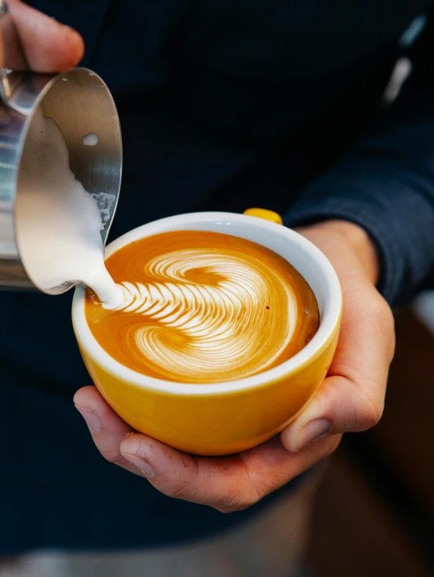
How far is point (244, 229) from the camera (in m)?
0.328
